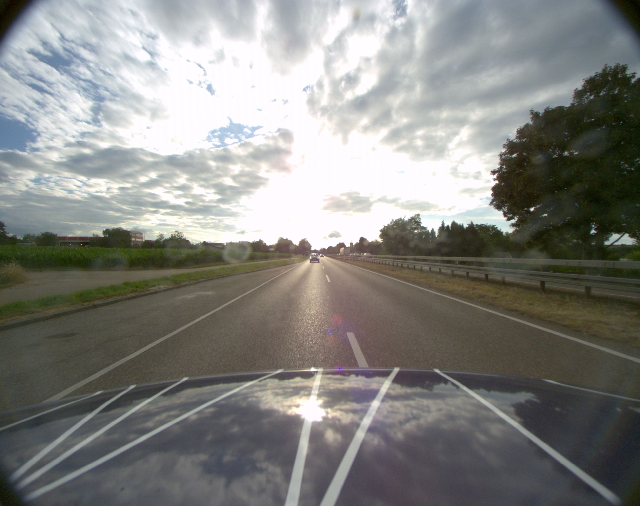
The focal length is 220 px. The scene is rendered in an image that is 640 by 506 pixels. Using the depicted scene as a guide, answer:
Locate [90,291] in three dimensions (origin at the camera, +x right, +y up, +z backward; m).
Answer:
(-8.74, -1.38, -8.52)

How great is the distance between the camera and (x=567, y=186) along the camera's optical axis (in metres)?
15.4

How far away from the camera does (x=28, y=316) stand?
556cm

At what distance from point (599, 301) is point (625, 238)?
12640 millimetres

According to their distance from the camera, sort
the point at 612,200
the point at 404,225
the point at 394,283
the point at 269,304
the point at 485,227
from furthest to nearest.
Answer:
the point at 485,227 > the point at 404,225 > the point at 612,200 > the point at 394,283 > the point at 269,304

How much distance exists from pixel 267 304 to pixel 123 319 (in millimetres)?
3866

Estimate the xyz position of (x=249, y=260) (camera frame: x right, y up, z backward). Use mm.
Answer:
(-12845, -874, -40033)

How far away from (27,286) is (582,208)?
3049 cm

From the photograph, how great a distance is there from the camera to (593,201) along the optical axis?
14638mm

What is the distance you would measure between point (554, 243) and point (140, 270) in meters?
36.2

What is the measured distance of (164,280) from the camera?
12.0 metres

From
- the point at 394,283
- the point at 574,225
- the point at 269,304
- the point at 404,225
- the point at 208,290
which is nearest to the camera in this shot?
the point at 269,304

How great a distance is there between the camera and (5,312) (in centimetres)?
584

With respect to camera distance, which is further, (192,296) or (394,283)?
(394,283)

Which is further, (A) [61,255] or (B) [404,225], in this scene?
(B) [404,225]

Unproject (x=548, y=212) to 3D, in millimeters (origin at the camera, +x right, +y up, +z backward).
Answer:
(18656, 3488, -18466)

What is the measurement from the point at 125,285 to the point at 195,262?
596 inches

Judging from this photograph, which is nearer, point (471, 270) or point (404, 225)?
point (471, 270)

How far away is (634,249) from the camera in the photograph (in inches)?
2412

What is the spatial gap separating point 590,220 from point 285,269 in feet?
80.3

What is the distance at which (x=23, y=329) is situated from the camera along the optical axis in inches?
198

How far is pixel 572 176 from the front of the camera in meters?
14.1

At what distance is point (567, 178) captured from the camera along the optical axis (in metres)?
14.4
